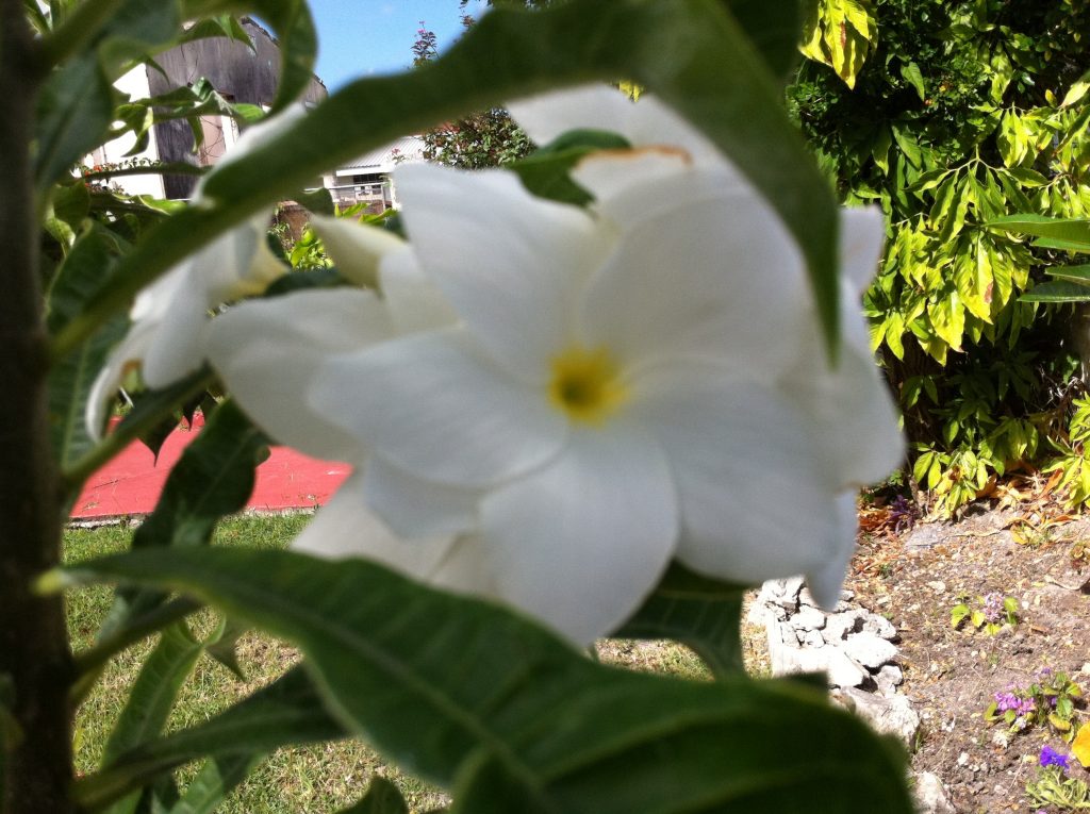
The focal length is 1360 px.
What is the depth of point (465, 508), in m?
0.348
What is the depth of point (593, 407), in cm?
35.7
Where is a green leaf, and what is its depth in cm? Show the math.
Location: (196, 497)
Opposite edges: (106, 634), (246, 418)
Apparent size = √((246 − 106)² + (634 − 418)²) = 257 px
Actual size ≈ 7.7 cm
Distance from the camera = focal length × actual size / apparent size = 1360 × 7.7 / 257 = 40.7 cm
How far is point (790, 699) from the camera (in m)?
0.323
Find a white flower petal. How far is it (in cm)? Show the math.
Location: (441, 409)
Opposite edges: (318, 374), (562, 444)
Apparent size = √((562 − 318)² + (444 − 374)²) = 254 px
Actual size ≈ 6.5 cm
Distance from the camera = focal length × actual size / apparent size = 1360 × 6.5 / 254 = 34.8 cm
